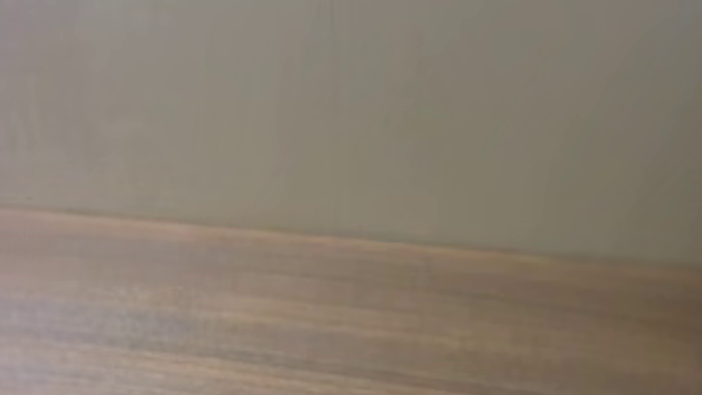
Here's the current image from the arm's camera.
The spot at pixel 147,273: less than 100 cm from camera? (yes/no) Yes
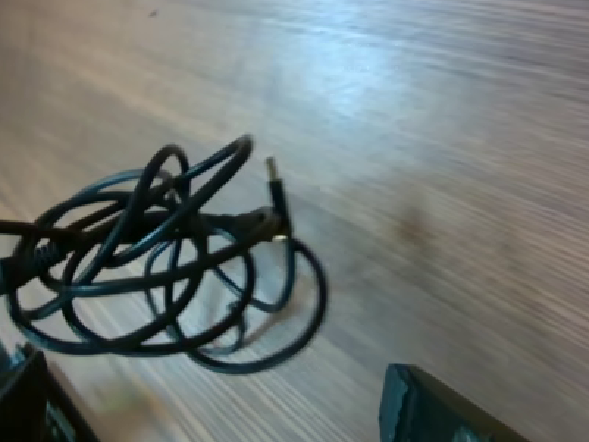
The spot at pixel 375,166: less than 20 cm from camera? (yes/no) No
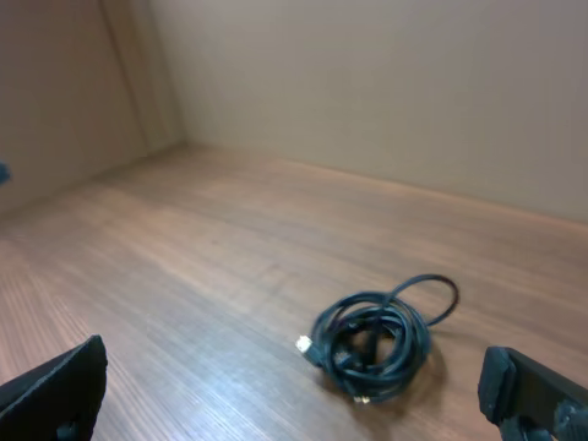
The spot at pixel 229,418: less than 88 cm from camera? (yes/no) Yes
